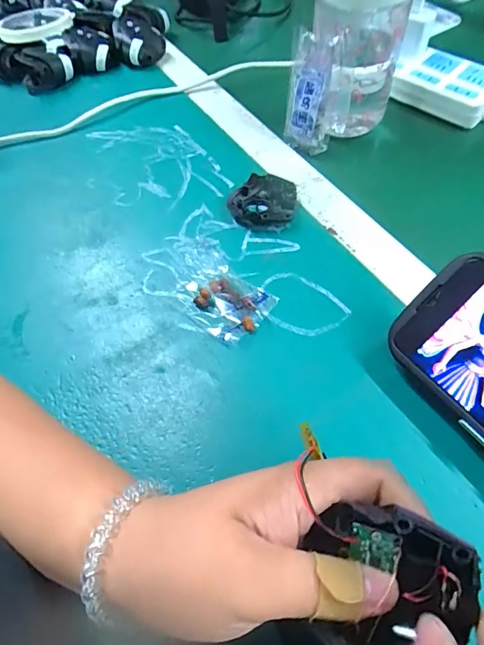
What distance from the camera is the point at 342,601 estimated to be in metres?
0.144

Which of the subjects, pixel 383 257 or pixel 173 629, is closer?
pixel 173 629

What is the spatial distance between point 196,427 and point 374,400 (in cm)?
12.2

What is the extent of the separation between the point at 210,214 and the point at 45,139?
227 millimetres

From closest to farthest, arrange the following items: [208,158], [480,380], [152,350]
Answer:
1. [480,380]
2. [152,350]
3. [208,158]

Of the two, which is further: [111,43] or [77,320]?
[111,43]

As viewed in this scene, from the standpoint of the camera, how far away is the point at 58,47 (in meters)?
0.530

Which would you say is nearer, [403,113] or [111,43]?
[403,113]

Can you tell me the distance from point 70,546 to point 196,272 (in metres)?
0.222

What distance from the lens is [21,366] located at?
31.9cm

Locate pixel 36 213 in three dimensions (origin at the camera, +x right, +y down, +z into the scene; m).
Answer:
(-0.200, -0.107, 0.411)

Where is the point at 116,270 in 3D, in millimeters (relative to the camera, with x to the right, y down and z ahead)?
(-106, -44, 357)

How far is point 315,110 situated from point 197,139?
12.5 centimetres

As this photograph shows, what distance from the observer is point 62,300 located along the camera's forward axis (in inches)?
13.67

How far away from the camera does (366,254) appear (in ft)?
1.149

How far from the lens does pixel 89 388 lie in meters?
0.304

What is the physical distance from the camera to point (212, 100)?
19.41 inches

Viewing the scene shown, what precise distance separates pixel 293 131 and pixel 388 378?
0.895ft

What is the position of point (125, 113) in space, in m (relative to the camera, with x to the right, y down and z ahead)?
(-0.132, -0.236, 0.478)

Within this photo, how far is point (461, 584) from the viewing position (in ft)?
0.462

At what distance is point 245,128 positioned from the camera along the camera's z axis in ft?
1.472

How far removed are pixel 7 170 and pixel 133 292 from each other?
0.236m

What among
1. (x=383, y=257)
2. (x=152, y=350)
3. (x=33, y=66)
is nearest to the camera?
(x=152, y=350)
